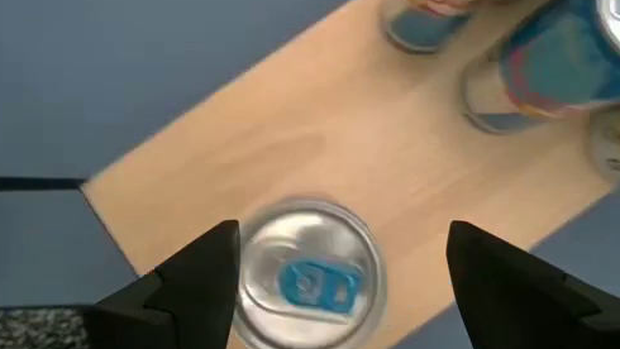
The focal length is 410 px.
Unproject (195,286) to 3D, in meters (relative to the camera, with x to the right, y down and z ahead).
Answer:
(-0.019, 0.019, 0.069)

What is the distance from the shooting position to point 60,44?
0.310 metres

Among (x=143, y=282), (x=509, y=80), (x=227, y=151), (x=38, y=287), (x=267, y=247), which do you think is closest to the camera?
(x=143, y=282)

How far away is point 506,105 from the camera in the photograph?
21.5 centimetres

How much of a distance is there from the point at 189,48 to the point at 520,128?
23.4cm

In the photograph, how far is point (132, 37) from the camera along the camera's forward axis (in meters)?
0.307

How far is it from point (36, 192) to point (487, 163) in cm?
32.3

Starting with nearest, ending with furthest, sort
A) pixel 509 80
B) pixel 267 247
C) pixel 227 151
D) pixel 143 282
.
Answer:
pixel 143 282 < pixel 509 80 < pixel 267 247 < pixel 227 151

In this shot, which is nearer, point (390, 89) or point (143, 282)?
point (143, 282)

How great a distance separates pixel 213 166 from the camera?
26.5cm

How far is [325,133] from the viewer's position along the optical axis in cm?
26.4

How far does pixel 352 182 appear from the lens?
263 mm

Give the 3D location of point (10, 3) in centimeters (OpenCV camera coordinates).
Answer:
(-23.3, -13.3, 31.3)

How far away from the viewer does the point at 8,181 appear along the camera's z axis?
0.307 m

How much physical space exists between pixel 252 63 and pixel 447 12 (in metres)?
0.150

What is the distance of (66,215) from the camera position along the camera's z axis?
0.304 metres

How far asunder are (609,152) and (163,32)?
1.022ft

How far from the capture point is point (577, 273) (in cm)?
28.8

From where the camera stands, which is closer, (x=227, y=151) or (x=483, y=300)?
(x=483, y=300)

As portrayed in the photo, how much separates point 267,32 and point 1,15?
8.23 inches

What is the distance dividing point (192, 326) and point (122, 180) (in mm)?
222

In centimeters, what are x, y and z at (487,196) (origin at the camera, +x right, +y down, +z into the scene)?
(11.3, 1.4, 25.9)

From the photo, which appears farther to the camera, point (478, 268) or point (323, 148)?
point (323, 148)
